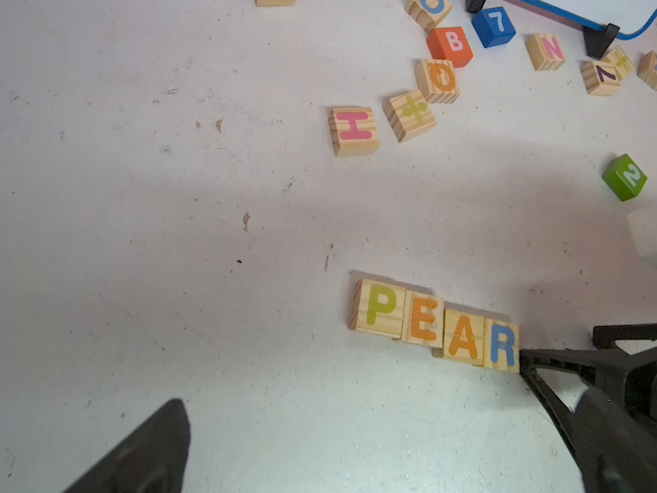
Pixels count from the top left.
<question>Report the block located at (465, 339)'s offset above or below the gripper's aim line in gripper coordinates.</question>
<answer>Down 3.5 inches</answer>
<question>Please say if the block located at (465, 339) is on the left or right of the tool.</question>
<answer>Right</answer>
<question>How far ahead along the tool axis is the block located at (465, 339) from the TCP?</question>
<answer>About 4.6 inches</answer>
